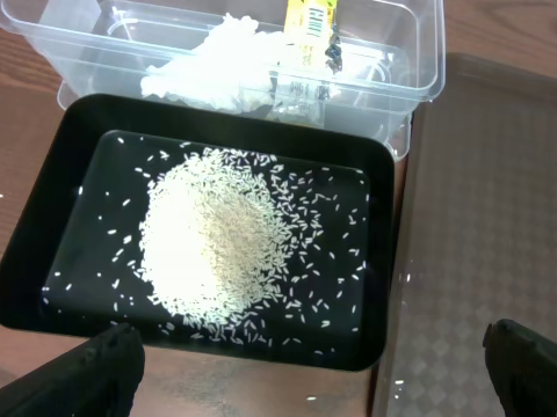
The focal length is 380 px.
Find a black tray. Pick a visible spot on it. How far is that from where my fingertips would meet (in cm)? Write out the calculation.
Where the fingertips would meet: pixel (307, 342), depth ~ 9.5 cm
Black tray: pixel (62, 243), depth ~ 30.2 cm
Ahead = object depth - fingertip depth = 30.2 - 9.5 = 20.7 cm
Right of the fingertips ~ -20.1 cm
Down from the fingertips ~ -0.6 cm
Distance = sqrt(ahead**2 + right**2 + down**2) = sqrt(20.7**2 + (-20.1)**2 + (-0.6)**2) = 28.9 cm
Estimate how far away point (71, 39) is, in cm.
25.6
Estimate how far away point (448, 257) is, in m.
0.339
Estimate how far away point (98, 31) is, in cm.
36.3
